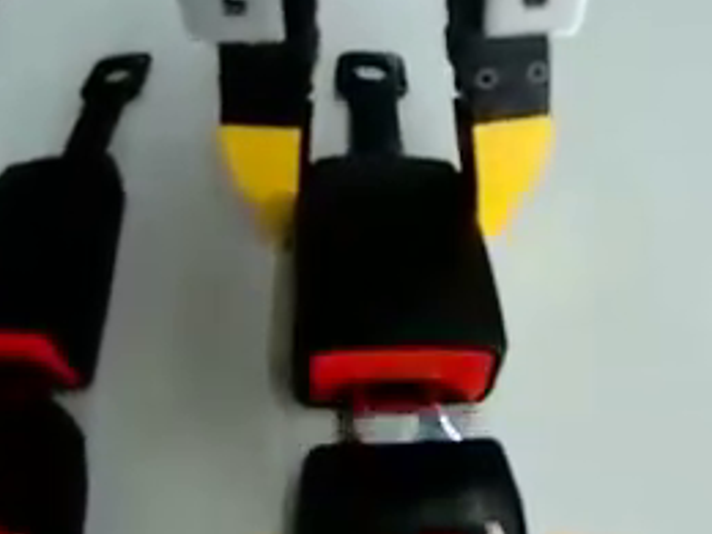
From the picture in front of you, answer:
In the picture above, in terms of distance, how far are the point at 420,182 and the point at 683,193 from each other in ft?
0.391

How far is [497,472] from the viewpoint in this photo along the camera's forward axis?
0.388 ft

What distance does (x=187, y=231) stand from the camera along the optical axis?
18.3cm

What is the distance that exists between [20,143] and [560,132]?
21.9 cm

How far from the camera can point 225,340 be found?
16.1 centimetres

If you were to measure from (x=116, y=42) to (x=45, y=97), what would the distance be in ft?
0.148

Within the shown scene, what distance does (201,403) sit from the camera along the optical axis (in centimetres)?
15.0

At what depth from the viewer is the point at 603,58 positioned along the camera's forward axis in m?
0.254

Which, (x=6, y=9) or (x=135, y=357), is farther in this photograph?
(x=6, y=9)

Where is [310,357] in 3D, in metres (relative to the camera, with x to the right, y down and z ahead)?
(-0.010, 0.021, 0.131)

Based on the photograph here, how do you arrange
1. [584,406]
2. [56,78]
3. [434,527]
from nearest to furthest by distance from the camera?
1. [434,527]
2. [584,406]
3. [56,78]

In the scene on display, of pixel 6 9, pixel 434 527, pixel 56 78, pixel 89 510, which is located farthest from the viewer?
pixel 6 9

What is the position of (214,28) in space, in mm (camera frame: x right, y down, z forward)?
(-33, -55, 123)

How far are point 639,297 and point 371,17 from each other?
17.5 cm

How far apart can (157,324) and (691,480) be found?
163 millimetres

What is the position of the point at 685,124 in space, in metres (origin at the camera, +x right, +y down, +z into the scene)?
(0.150, -0.068, 0.231)

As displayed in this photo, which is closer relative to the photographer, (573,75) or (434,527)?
(434,527)

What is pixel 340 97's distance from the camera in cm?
22.1

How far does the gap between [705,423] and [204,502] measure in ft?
0.483

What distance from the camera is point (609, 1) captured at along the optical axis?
293mm

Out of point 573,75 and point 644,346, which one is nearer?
point 644,346

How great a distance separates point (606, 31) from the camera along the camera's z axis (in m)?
0.271

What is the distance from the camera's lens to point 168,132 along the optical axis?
209 millimetres
